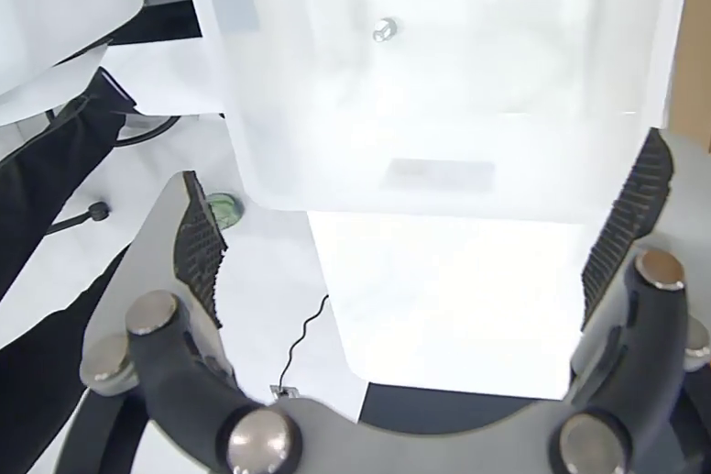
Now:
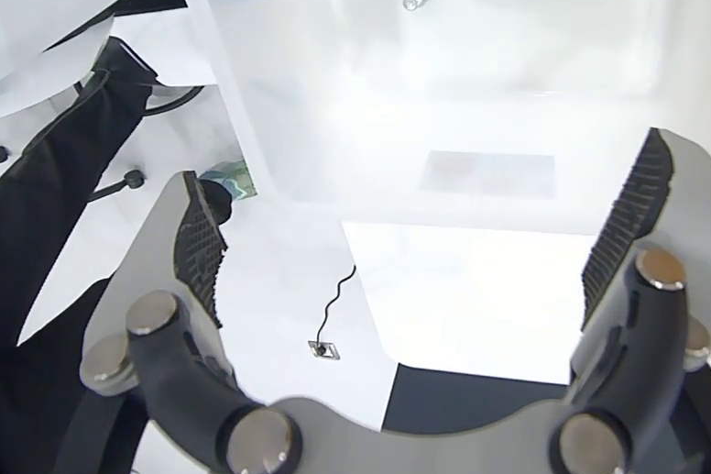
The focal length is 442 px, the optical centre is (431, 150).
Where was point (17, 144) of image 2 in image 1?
out of view
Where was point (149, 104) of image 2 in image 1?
[121, 135]
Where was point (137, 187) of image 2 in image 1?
[102, 219]
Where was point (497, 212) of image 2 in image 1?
[443, 203]
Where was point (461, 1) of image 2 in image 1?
[421, 36]
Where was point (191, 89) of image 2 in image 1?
[167, 119]
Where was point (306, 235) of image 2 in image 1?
[272, 271]
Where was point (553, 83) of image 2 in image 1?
[498, 107]
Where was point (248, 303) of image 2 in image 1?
hidden
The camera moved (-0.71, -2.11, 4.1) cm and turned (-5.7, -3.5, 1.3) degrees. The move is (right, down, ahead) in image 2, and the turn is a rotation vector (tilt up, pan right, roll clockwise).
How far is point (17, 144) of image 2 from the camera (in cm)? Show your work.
Same point in image 1: out of view, so can't triangulate
Estimated depth ≈ 145.9 cm
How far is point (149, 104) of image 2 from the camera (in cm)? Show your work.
Same point in image 1: (121, 135)
Lens distortion: small
Corrected for the turn = (121, 135) rotated by (5.7, 3.5, -1.3) degrees = (157, 99)
Shift in x = 157 − 149 = 8 px, too small to triangulate
Estimated depth ≈ 123.7 cm
